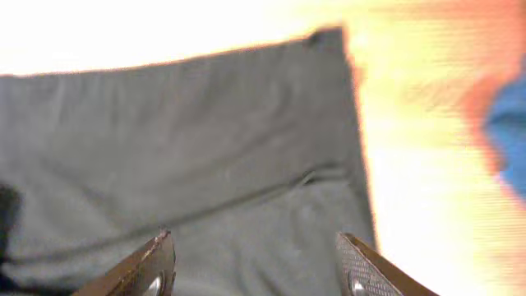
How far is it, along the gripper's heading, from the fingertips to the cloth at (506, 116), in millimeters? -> 137
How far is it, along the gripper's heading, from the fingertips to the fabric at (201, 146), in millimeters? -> 145
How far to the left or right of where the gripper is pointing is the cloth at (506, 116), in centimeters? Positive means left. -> -20.0
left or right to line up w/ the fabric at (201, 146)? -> left
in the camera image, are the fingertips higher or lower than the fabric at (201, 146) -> lower
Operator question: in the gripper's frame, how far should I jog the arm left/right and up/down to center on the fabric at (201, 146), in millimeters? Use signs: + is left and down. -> [54, 28]
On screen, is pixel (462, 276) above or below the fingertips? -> below
